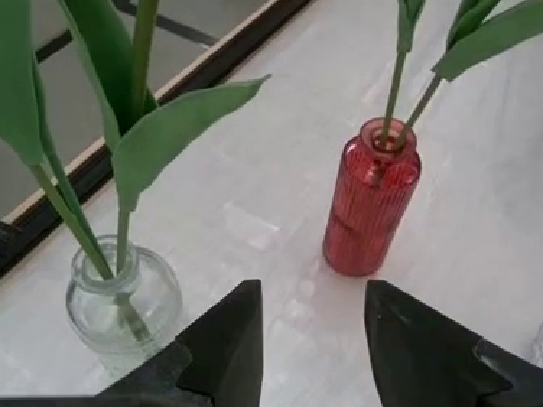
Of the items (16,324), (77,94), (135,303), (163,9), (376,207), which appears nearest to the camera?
(135,303)

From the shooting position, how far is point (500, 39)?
195 millimetres

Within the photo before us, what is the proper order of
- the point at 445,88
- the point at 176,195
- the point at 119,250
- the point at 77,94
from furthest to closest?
1. the point at 77,94
2. the point at 445,88
3. the point at 176,195
4. the point at 119,250

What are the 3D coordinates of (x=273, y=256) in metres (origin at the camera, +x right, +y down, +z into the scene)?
(0.002, 0.044, 0.388)

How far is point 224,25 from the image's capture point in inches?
79.38

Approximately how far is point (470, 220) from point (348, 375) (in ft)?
0.60

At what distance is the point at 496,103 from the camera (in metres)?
0.51

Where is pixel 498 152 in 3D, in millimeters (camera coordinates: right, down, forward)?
(225, -50, 463)

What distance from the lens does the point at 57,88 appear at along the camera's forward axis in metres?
1.74

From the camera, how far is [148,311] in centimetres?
24.7

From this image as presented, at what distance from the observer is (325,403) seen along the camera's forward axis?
320mm

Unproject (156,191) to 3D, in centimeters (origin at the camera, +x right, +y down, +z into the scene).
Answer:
(-10.4, -1.1, 42.5)

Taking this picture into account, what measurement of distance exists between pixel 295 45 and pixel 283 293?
1.046 ft

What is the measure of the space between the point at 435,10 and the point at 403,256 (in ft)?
1.23

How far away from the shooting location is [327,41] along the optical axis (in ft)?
1.85

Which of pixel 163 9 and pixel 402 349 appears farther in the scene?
pixel 163 9

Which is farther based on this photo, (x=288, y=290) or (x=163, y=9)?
(x=163, y=9)

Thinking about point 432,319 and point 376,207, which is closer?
point 432,319

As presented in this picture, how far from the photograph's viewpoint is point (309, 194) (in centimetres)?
42.7

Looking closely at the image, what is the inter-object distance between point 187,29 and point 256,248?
1.81m

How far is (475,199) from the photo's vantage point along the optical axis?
0.43m

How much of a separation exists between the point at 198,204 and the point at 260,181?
2.42 inches

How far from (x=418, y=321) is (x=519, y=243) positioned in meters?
0.37
